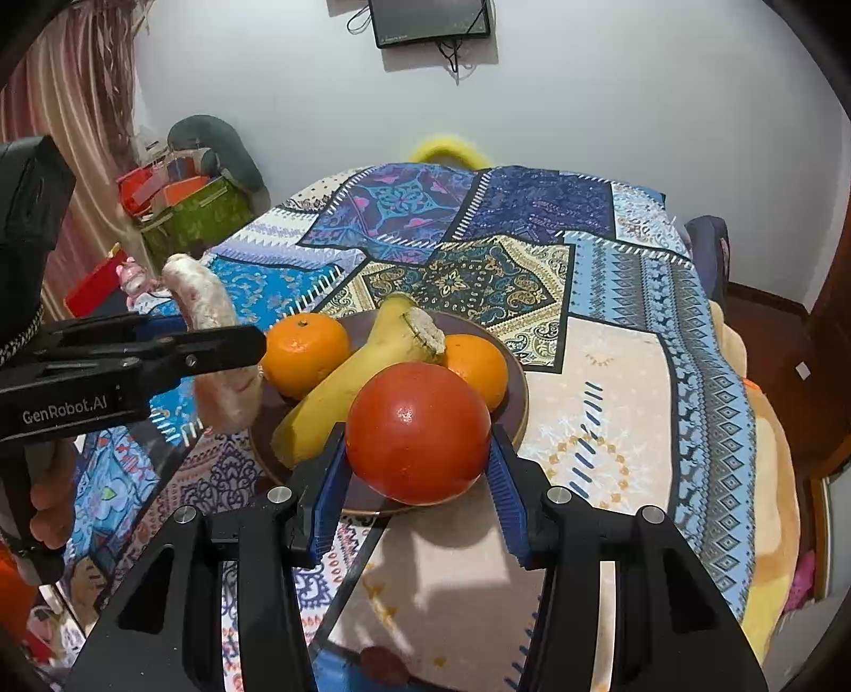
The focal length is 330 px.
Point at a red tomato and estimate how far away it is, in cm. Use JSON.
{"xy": [418, 426], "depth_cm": 9.5}
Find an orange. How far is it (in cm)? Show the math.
Location: (474, 359)
Edge pixels: (450, 335), (505, 391)
Apparent size = sqrt((505 - 450)^2 + (391 - 335)^2) = 78 px
Physical size: about 4.9 cm
Distance from the camera = focal length * physical size / apparent size = 330 * 4.9 / 78 = 20.7 cm
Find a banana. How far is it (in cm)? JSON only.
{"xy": [403, 335], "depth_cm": 16.4}
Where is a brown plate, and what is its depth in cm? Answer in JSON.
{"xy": [512, 414], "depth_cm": 19.6}
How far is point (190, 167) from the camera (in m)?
1.071
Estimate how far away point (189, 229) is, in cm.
111.1
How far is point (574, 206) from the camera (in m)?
0.373
